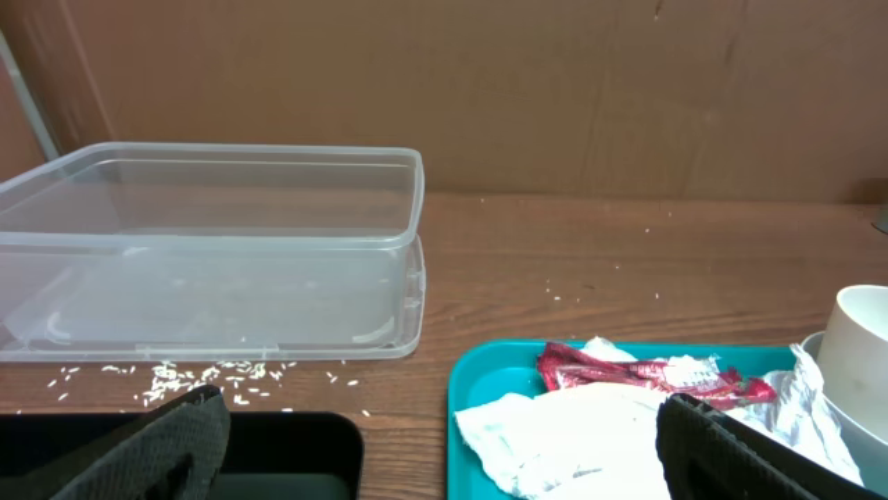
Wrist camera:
1. Looking at a transparency of this image from its reverse side, is the white cup at pixel x=852, y=356 to the right or left?
left
2. Were the small bowl at pixel x=855, y=435 exchanged with an item placed at the very middle of the picture, in which direction, right or left, would the item be carried?
right
